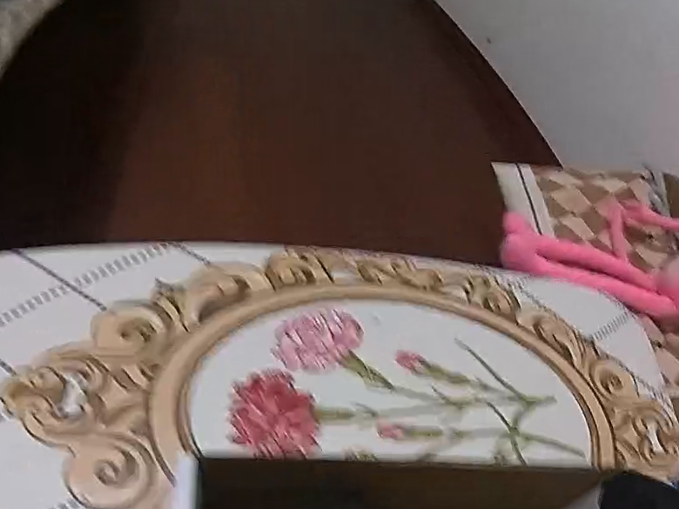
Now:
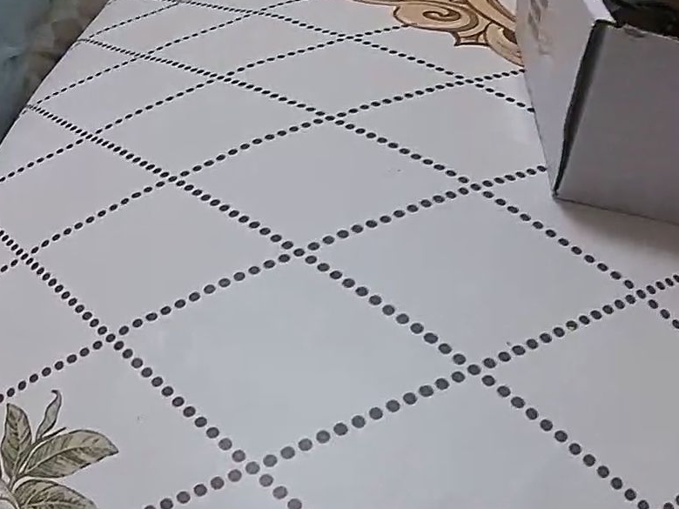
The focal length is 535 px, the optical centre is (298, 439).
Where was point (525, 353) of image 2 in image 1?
out of view
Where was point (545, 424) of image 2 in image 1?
out of view
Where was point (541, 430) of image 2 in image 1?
out of view
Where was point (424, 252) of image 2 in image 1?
out of view
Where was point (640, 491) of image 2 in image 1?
out of view
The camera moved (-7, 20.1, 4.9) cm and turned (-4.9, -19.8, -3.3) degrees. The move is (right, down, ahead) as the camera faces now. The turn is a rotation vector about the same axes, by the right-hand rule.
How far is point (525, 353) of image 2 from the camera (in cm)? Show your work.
In image 1: out of view, so can't triangulate
Depth ≈ 13.3 cm
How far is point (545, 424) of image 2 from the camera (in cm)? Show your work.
In image 1: out of view, so can't triangulate
Depth ≈ 12.7 cm
